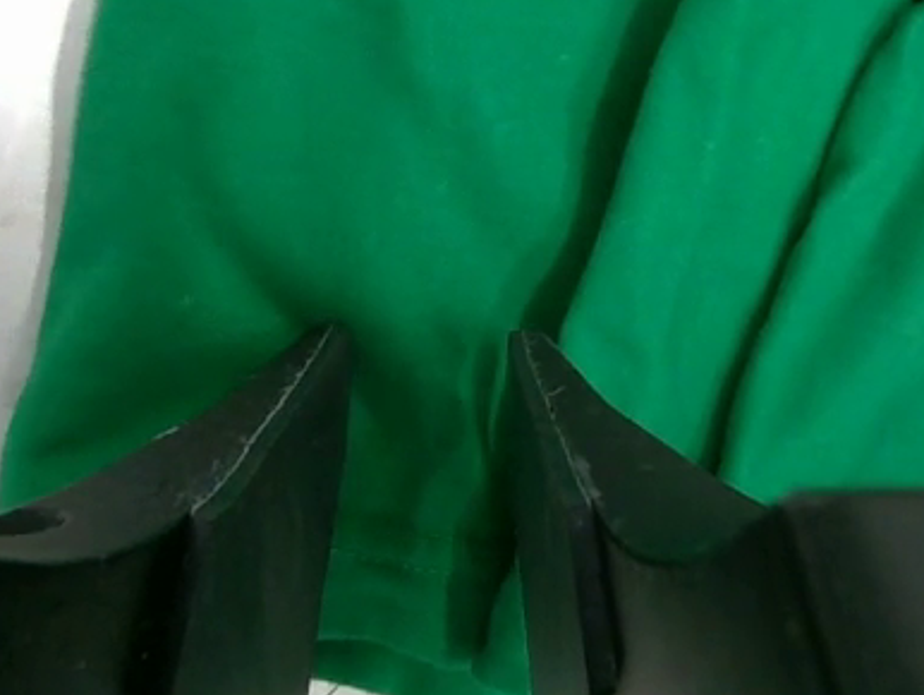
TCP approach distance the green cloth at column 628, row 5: 6 centimetres
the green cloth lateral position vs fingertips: right: 4 centimetres
